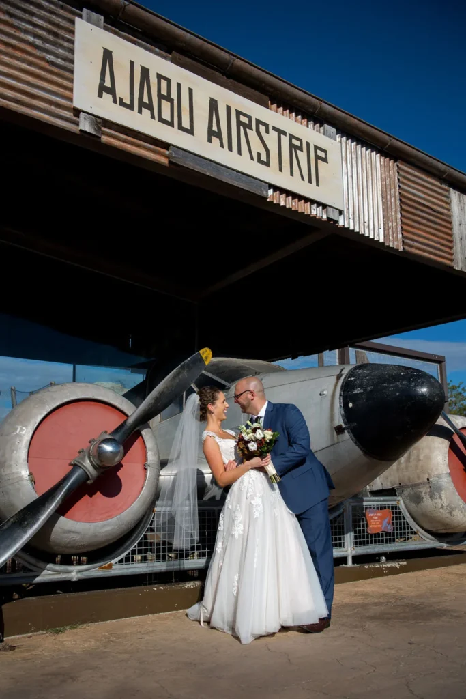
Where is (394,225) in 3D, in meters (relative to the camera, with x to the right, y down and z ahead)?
(2.23, -1.71, 7.79)

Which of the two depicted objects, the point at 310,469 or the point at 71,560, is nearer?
the point at 310,469

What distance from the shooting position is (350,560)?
6.98 metres

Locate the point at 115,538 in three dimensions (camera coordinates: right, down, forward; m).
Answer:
(-1.03, 1.65, 4.94)

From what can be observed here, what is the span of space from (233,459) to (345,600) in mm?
2112

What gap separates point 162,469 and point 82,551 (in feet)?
4.52

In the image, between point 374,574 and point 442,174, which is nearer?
point 374,574

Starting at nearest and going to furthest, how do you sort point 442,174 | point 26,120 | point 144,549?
point 26,120, point 144,549, point 442,174

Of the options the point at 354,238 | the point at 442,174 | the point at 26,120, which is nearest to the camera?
the point at 26,120

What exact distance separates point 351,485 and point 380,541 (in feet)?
8.02

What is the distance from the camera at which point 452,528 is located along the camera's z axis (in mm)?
7750

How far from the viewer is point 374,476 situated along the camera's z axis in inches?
231

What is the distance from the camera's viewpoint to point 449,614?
4.96 meters

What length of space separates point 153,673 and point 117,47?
5.29 metres

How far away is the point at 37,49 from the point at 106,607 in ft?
16.1

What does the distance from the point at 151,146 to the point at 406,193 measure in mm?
4198

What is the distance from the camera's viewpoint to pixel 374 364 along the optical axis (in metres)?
5.89

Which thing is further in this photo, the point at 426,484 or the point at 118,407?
the point at 426,484

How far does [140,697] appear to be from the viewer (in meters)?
3.05

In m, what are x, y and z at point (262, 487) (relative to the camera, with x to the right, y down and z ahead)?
(0.24, 1.13, 4.63)

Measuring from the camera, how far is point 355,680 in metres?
3.24

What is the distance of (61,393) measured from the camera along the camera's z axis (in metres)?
5.08

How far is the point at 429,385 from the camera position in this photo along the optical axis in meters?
5.27
